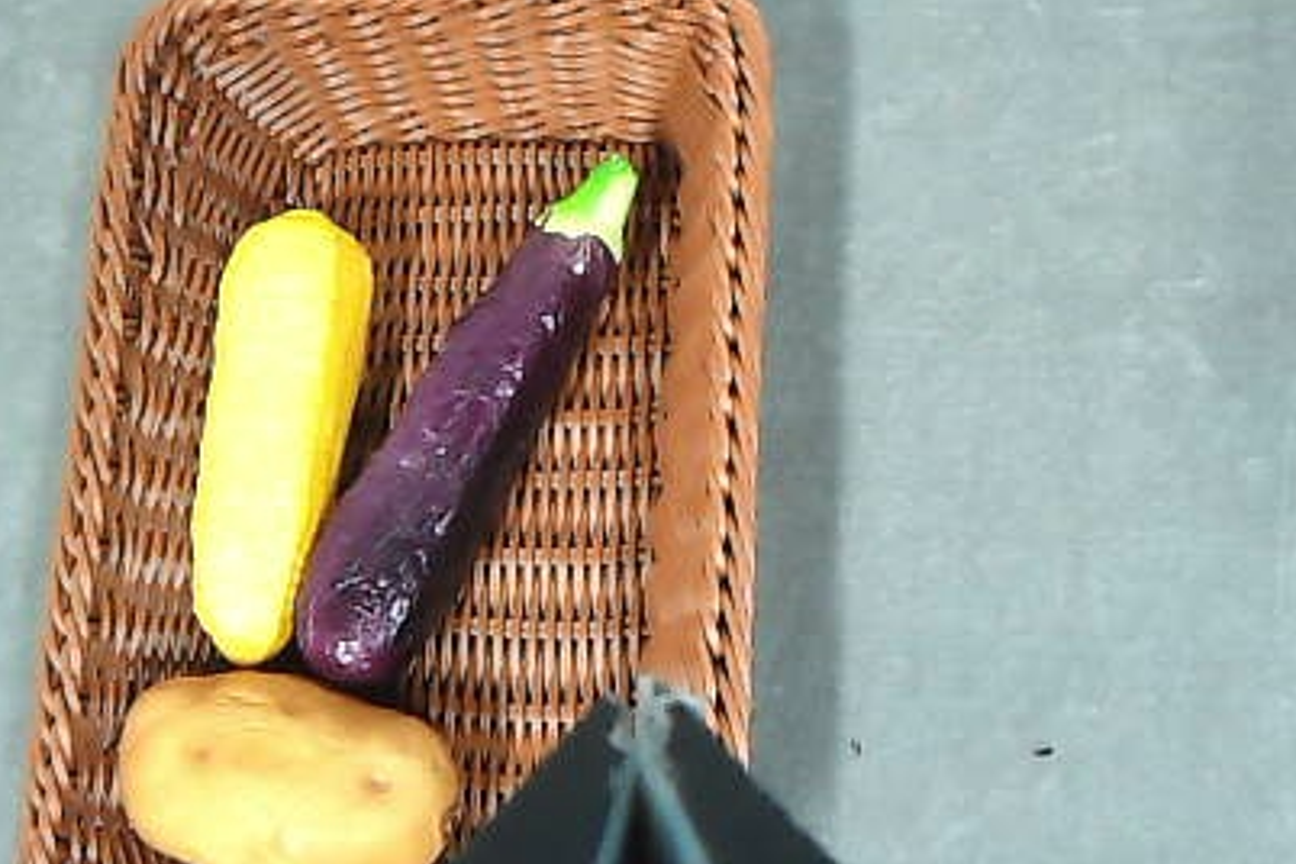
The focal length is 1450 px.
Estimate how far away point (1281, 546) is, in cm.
41.7
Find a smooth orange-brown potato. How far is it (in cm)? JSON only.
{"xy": [291, 788], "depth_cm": 37.4}
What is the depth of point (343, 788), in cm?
37.6
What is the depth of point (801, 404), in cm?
44.6
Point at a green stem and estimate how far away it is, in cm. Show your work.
Pixel: (594, 204)
Opposite edges: (583, 237), (618, 154)
Apparent size = √((618 - 583)² + (237 - 154)²) = 90 px
Real size ≈ 2.7 cm
Distance = focal length × real size / apparent size = 1450 × 2.7 / 90 = 43.5 cm
